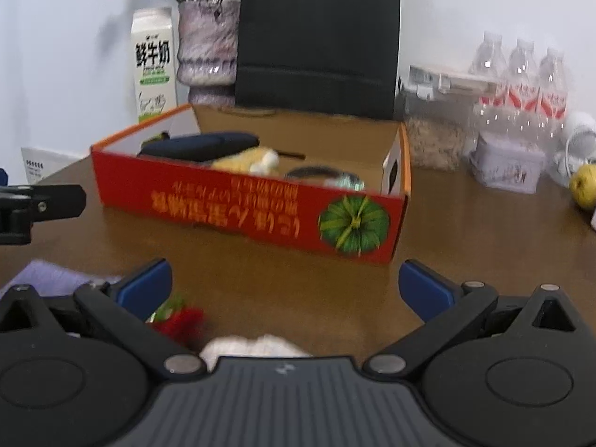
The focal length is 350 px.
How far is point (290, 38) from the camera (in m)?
0.503
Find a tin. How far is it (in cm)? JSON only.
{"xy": [506, 163], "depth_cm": 43.4}
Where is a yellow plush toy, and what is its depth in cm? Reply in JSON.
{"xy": [246, 161], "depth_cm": 35.2}
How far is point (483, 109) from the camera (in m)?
0.491
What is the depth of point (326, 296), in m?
0.259
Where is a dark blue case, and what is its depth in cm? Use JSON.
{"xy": [202, 144], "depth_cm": 35.2}
